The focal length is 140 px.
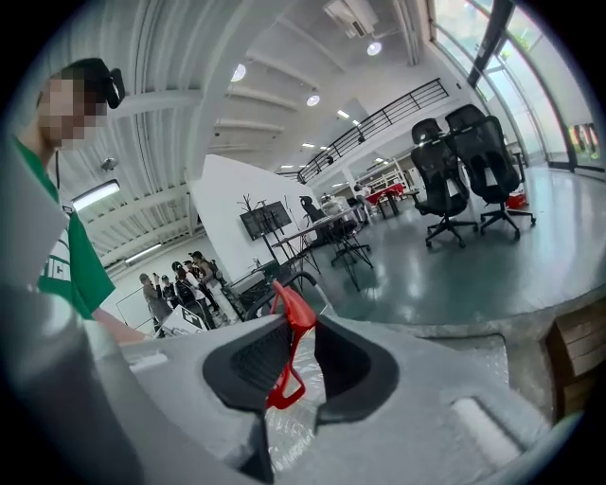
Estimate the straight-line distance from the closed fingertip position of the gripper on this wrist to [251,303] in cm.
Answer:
102.8

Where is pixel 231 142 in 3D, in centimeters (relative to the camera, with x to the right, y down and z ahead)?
(-332.3, -477.0, 540.4)

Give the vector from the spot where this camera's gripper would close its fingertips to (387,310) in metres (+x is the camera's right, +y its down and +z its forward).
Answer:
(0.612, 0.411, 0.784)

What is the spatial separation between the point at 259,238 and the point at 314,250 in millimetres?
1539

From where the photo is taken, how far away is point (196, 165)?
1683mm

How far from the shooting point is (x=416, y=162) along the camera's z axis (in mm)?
945

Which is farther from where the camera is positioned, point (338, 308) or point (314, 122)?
point (314, 122)

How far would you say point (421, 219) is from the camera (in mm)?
2072

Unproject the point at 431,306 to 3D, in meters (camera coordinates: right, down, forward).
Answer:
(0.812, 0.387, 0.689)

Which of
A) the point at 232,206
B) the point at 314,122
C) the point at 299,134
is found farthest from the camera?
the point at 299,134

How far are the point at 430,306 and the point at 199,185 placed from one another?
10.723 ft

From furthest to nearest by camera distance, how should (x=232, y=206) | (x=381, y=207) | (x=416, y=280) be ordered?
1. (x=381, y=207)
2. (x=232, y=206)
3. (x=416, y=280)

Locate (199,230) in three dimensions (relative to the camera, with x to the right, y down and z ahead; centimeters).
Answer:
(-363.4, -51.7, 436.9)

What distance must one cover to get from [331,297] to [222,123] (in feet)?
21.775

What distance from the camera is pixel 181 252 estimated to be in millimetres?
3933

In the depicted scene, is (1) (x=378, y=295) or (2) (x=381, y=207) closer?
(1) (x=378, y=295)

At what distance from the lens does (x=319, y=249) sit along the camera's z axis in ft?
12.833

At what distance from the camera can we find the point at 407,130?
3.580m

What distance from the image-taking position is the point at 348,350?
6.5 centimetres

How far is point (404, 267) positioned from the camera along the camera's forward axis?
1.227m

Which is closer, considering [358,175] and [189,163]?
[189,163]

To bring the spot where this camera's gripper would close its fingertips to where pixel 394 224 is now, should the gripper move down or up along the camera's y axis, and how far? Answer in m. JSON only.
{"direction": "up", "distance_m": 0.468}

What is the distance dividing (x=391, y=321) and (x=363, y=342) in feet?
3.304

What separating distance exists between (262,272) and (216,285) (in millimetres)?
2033

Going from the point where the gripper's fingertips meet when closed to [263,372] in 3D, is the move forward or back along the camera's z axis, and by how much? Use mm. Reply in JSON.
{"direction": "back", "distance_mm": 39}

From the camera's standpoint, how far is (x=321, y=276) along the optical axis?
2087 millimetres

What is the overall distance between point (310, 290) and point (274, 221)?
223.8cm
